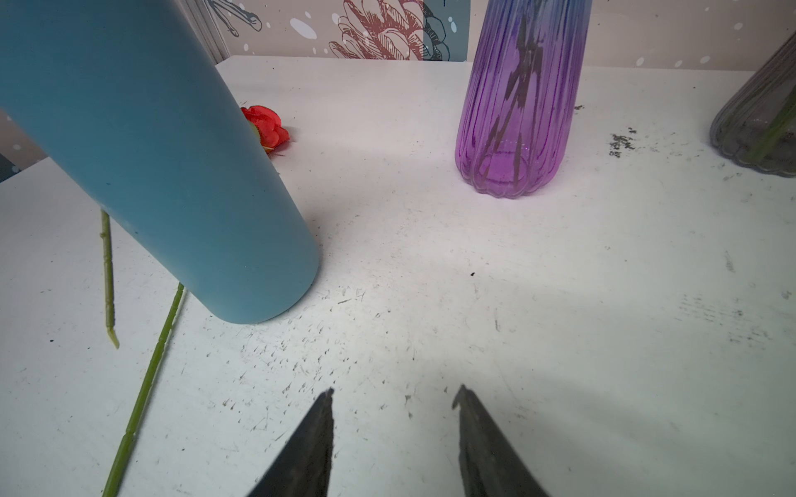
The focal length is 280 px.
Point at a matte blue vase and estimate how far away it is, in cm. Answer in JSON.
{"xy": [114, 90], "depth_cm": 11.1}
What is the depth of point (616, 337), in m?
0.193
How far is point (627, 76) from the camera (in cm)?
42.3
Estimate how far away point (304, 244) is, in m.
0.226
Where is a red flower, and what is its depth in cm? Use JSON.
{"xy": [263, 119], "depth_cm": 36.5}
